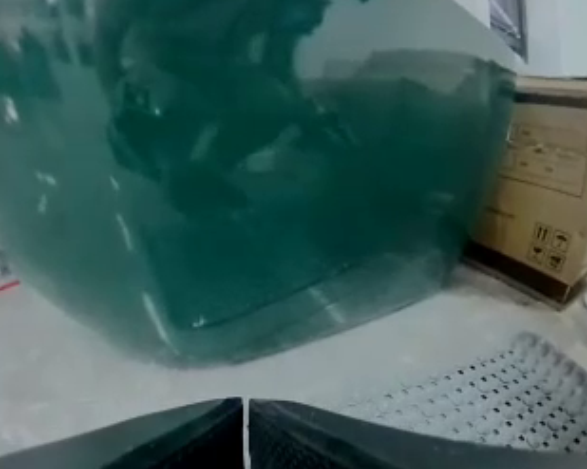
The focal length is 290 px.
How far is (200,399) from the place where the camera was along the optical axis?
1.113ft

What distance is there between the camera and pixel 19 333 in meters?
0.408

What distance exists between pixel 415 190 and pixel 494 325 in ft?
1.160

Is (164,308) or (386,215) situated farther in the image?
(386,215)

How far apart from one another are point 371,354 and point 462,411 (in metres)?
0.164

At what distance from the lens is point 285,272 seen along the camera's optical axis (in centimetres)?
36.4

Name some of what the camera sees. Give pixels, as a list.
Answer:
- dark green tub [190, 97]

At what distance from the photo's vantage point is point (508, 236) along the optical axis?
71.4cm

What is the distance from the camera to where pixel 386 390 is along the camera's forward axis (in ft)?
1.212

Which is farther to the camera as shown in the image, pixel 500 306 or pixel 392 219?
pixel 500 306

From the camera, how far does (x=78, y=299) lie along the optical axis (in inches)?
11.84

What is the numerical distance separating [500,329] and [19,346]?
947mm

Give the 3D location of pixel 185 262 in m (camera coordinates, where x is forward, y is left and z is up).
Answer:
(0.295, 0.117, -0.030)

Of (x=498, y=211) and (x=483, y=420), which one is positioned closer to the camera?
(x=483, y=420)

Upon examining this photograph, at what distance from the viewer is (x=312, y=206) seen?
1.101 ft

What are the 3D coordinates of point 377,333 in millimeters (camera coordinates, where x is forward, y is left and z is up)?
(505, -156, -177)

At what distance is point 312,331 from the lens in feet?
1.505

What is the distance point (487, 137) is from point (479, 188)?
0.108m
